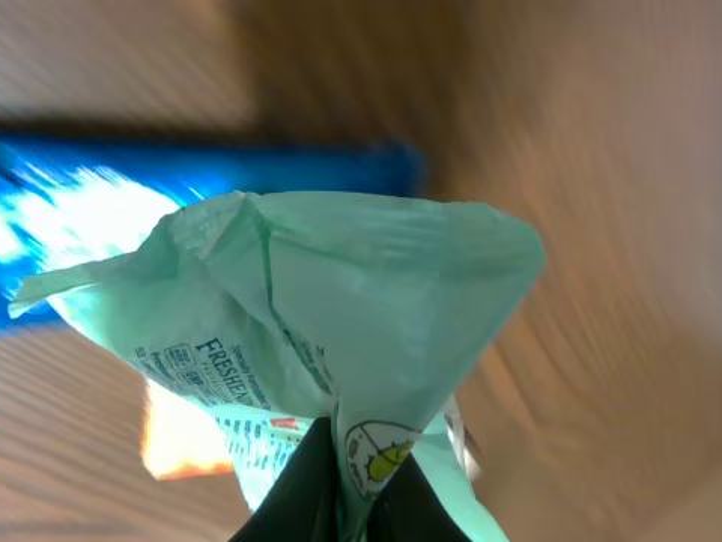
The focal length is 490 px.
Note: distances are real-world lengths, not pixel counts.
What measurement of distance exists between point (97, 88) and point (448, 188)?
5.22 inches

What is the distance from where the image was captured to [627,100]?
220 millimetres

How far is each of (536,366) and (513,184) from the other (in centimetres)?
14.3

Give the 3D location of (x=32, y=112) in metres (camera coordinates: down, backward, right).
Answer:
(-0.043, -0.129, -0.090)

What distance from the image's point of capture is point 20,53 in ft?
0.399

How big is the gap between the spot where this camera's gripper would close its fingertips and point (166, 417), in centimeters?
13.6

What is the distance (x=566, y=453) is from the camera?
1.363 ft

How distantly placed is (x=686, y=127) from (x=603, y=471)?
366 millimetres

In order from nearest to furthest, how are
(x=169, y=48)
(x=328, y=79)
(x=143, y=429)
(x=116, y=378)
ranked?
(x=169, y=48)
(x=328, y=79)
(x=116, y=378)
(x=143, y=429)

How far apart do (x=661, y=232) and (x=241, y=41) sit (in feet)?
0.861

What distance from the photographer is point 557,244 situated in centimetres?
25.5

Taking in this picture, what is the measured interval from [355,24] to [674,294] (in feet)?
0.988

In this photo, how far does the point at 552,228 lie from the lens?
0.246 metres

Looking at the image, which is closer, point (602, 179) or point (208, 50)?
point (208, 50)

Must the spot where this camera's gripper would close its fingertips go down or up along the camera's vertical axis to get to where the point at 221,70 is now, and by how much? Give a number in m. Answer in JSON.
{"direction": "up", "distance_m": 0.094}

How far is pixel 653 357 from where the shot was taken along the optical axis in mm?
382

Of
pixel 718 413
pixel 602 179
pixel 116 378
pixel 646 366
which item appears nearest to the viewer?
pixel 116 378

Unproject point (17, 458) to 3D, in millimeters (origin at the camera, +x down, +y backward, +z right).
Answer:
(74, -188, -137)

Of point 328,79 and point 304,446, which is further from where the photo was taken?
point 328,79

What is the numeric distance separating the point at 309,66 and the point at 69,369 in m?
0.138

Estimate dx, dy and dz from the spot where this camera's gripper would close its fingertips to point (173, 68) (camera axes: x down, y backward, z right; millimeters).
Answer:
(-92, -44, -50)

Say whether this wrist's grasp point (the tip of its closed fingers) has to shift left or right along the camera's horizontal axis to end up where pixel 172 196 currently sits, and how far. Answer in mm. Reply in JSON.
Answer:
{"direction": "left", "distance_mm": 58}

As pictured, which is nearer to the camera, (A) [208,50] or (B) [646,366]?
(A) [208,50]

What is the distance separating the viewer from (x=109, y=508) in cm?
22.5

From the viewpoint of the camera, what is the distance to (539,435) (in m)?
0.372

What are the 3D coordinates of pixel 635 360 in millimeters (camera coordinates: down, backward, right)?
(67, -372, 206)

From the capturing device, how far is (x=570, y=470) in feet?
1.448
